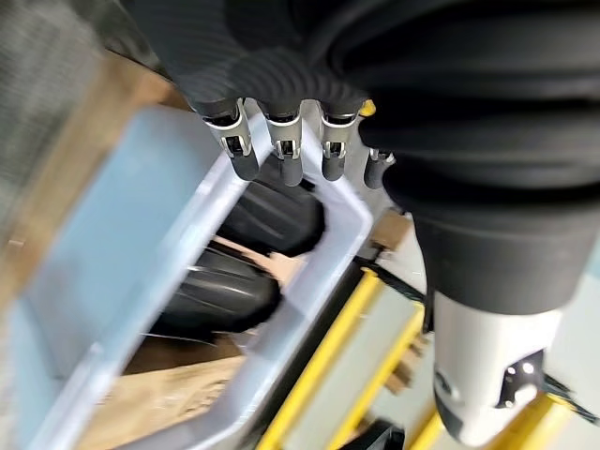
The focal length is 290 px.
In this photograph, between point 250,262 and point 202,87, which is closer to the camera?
point 202,87

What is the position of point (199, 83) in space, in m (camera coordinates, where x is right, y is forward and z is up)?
(-0.031, 0.084, 0.045)

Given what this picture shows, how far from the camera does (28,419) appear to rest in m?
0.36

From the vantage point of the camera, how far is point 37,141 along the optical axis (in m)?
0.50

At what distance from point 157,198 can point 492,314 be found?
1.157ft

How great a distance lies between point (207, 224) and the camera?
28.6 centimetres

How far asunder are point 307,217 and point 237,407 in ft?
1.28

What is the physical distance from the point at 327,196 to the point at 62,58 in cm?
50.0

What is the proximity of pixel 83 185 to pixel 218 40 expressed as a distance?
46.9cm

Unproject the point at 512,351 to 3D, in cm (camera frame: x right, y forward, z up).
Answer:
(4.6, 6.5, -2.4)

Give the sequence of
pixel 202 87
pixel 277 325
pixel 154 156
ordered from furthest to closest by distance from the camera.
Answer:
pixel 277 325, pixel 154 156, pixel 202 87

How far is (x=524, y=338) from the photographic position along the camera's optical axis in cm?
6.3

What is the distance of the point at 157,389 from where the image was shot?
41.6cm

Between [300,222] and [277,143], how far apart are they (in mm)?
377

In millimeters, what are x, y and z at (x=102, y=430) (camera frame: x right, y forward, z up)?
(-259, 372, -240)

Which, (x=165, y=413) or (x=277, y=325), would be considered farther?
(x=277, y=325)

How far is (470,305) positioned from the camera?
64mm

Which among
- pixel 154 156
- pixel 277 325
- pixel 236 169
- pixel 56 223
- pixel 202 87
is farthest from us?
pixel 277 325

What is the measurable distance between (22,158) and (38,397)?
0.39 metres

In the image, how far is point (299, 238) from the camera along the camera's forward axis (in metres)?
0.54

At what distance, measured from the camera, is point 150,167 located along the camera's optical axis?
362 mm

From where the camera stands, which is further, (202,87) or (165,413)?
(165,413)

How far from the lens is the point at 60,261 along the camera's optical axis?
40.4 cm
